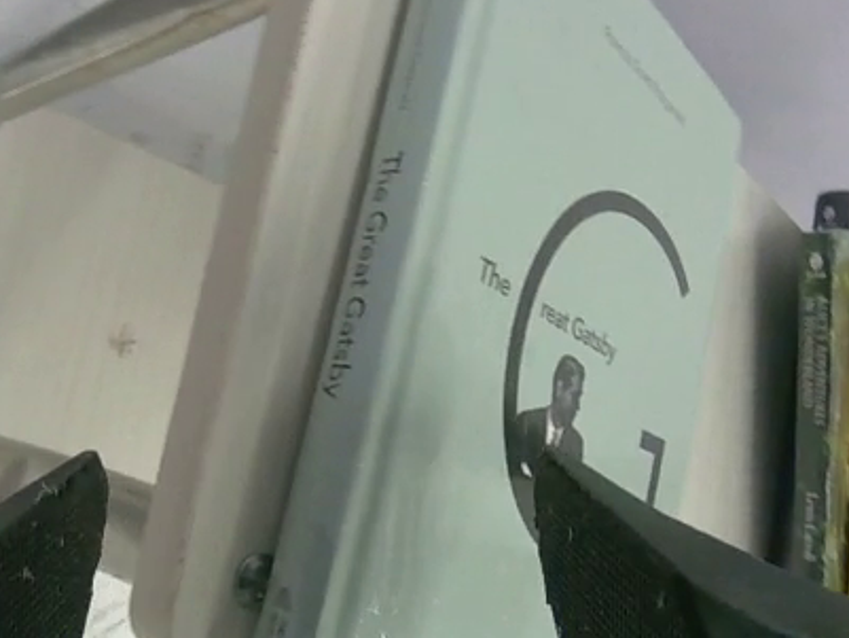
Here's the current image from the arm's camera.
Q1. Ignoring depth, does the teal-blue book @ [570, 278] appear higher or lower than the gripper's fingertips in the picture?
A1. higher

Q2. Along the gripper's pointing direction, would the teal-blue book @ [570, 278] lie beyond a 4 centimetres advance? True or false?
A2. true

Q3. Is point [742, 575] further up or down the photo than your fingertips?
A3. down

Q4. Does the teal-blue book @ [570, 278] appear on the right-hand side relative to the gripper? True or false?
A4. true

